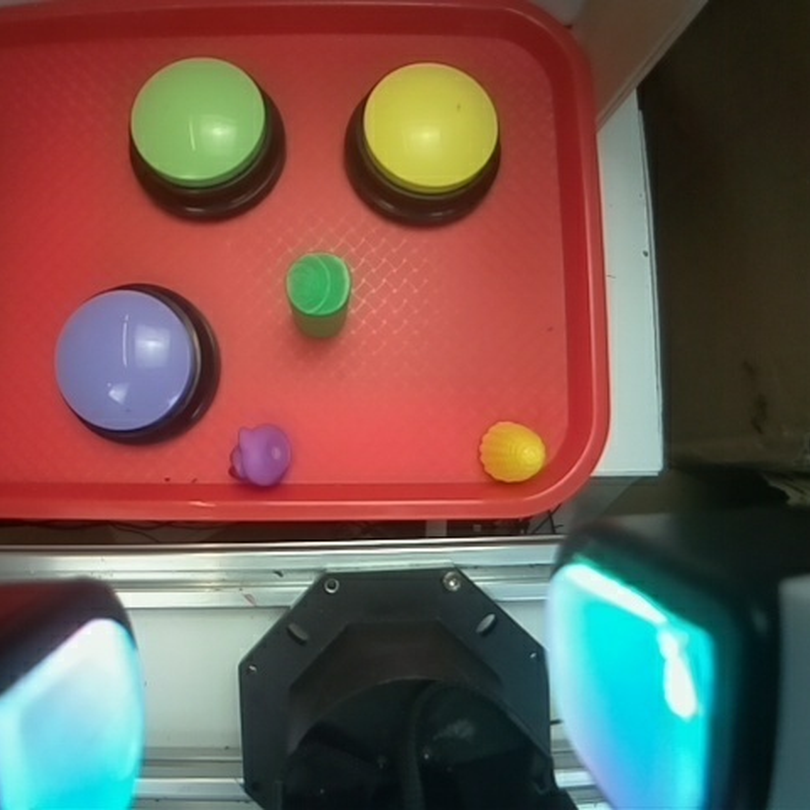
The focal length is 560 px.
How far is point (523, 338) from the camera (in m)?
0.307
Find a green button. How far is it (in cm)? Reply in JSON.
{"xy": [201, 127], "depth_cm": 27.9}
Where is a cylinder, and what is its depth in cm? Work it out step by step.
Position in the image: (319, 294)
Edge pixels: (287, 296), (350, 296)
Apparent size = 350 − 287 = 63 px
True size ≈ 2.8 cm
Depth = focal length × true size ÷ apparent size = 560 × 2.8 ÷ 63 = 24.9 cm
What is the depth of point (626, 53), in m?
0.268
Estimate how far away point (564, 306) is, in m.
0.309
